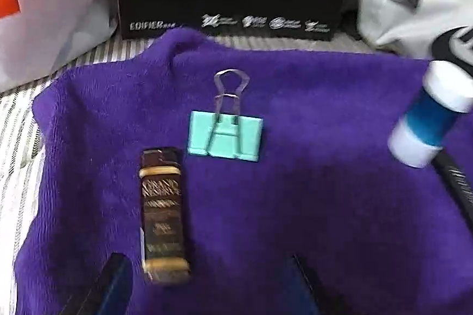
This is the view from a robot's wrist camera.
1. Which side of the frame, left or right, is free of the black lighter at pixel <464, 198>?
left
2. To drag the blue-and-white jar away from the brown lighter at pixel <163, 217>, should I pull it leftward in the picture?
no
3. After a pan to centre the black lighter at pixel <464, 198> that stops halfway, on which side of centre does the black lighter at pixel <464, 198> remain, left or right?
right
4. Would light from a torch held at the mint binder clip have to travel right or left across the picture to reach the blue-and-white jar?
right
